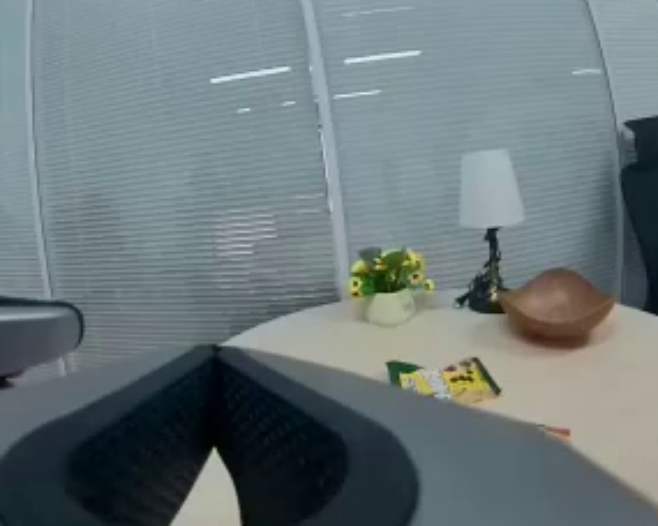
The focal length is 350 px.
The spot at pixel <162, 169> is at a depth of 1033 mm.
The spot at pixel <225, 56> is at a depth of 968 mm.
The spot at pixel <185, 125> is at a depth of 1008 mm.
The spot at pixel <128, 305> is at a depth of 1130 mm.
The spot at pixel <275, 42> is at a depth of 975 mm.
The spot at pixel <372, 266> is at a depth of 863 mm.
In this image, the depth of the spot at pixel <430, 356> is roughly 722 mm.
